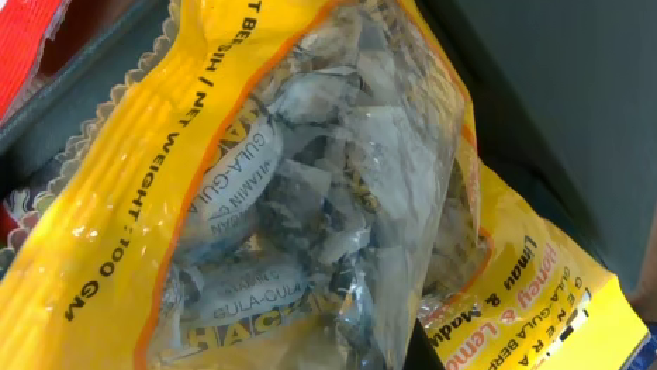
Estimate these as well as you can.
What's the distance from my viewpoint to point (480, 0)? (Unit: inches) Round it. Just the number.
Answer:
5
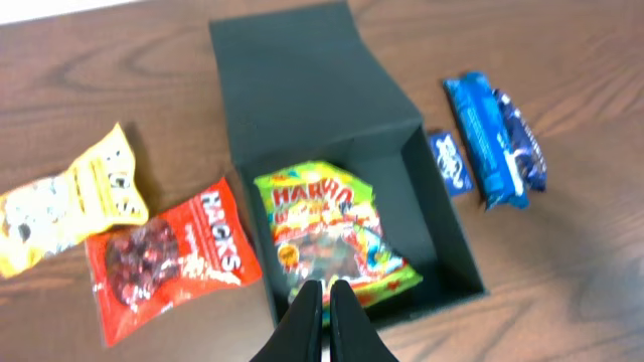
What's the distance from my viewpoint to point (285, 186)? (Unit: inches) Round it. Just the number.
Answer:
15
